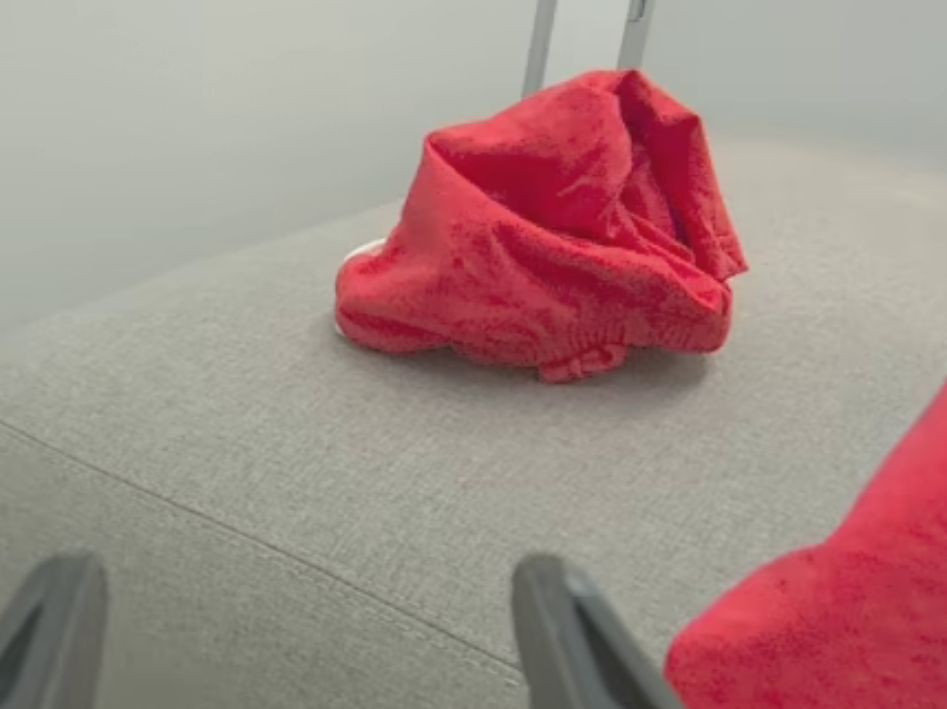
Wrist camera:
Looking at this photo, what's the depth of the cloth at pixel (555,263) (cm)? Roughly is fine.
Depth: 41 centimetres.

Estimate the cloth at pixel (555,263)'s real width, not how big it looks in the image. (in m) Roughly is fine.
Maybe 0.11 metres.

